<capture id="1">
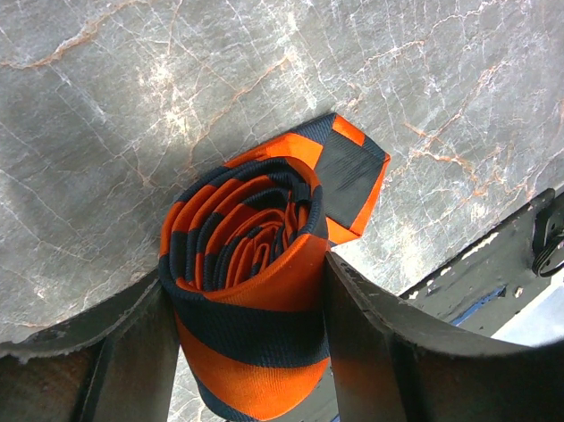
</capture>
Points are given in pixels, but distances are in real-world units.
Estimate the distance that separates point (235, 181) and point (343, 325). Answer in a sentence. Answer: distance from point (235, 181) to point (343, 325) is roughly 2.7 in
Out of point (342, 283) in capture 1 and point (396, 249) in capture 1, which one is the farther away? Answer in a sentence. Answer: In terms of distance to the camera, between point (342, 283) in capture 1 and point (396, 249) in capture 1 the larger belongs to point (396, 249) in capture 1.
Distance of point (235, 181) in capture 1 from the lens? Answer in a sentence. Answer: Relative to the camera, point (235, 181) in capture 1 sits at a depth of 5.8 in.
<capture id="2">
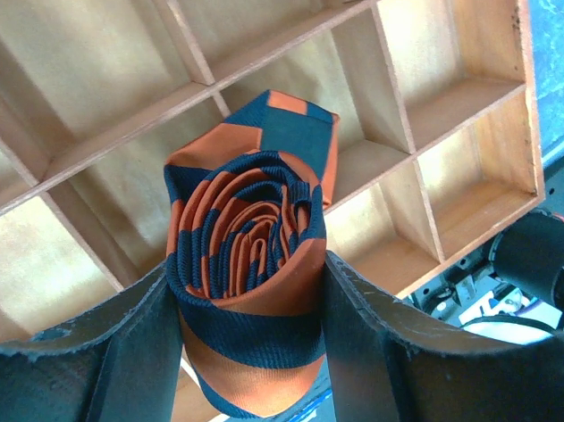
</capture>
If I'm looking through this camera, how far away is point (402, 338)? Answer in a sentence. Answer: From the lens, point (402, 338) is about 2.7 in away.
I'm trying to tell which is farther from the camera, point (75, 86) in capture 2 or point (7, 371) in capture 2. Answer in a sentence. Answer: Of the pair point (75, 86) in capture 2 and point (7, 371) in capture 2, the one farther out is point (75, 86) in capture 2.
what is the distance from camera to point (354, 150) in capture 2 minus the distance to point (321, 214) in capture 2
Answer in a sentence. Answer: Seen from the camera, point (354, 150) in capture 2 lies further off than point (321, 214) in capture 2 by about 4.5 in.
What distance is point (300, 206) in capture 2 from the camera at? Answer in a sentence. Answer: The distance between the lens and point (300, 206) in capture 2 is 5.4 in.
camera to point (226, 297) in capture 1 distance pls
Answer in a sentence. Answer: Looking through the camera, point (226, 297) in capture 1 is about 4.3 in away.
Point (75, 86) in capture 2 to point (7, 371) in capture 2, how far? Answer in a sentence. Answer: Point (7, 371) in capture 2 lies at a distance from point (75, 86) in capture 2 of about 6.8 in.
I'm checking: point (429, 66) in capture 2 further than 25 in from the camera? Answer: no
